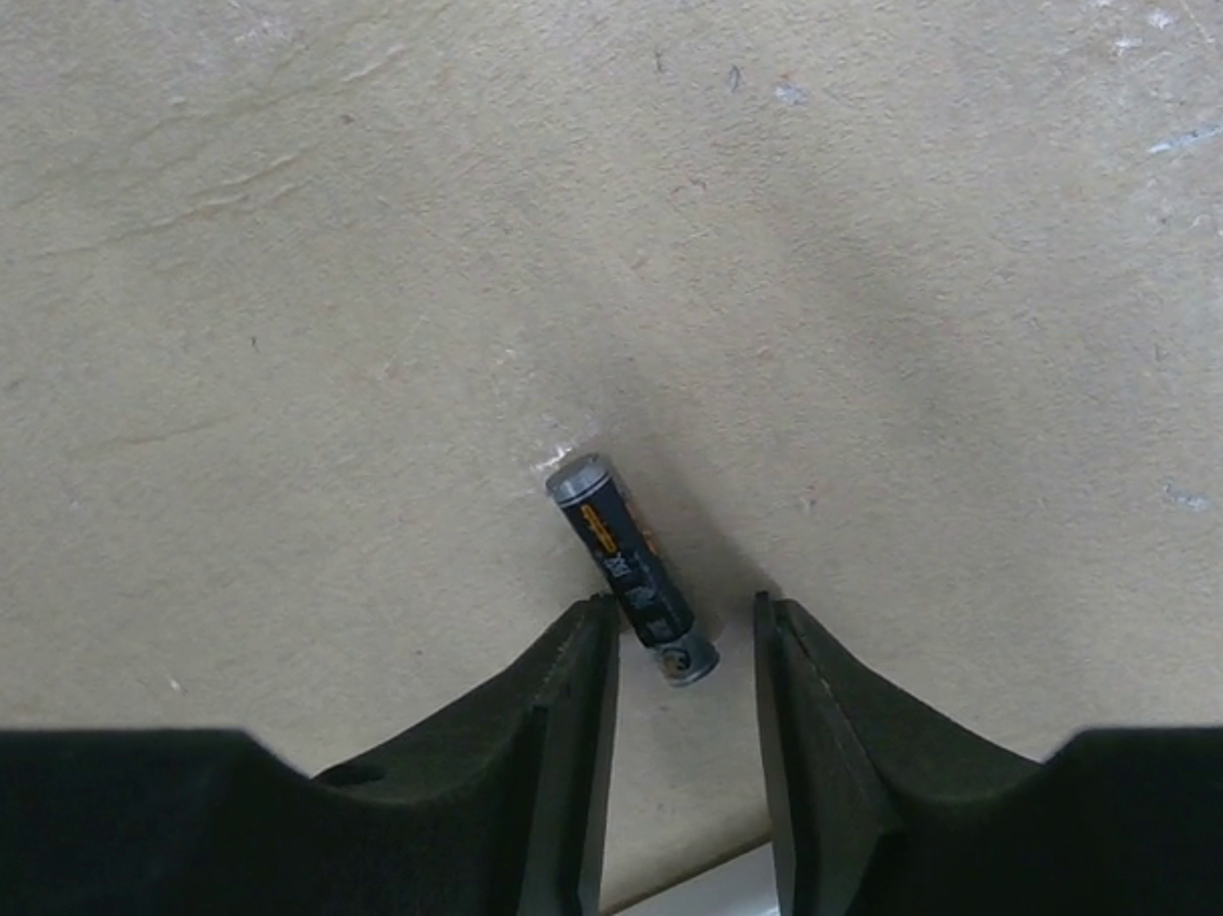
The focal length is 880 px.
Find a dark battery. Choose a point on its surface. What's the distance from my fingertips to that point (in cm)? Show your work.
Where the fingertips would meet: pixel (686, 598), depth: about 14.8 cm
Dark battery: pixel (583, 486), depth: about 14.4 cm
Forward = object depth - fingertip depth = 14.4 - 14.8 = -0.4 cm
Right of the fingertips: about -1.7 cm
Down from the fingertips: about -1.9 cm
Total distance = sqrt(forward^2 + right^2 + down^2) = sqrt((-0.4)^2 + (-1.7)^2 + (-1.9)^2) = 2.6 cm
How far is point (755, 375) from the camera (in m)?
0.140
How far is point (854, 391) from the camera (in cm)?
14.0
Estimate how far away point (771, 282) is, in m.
0.135
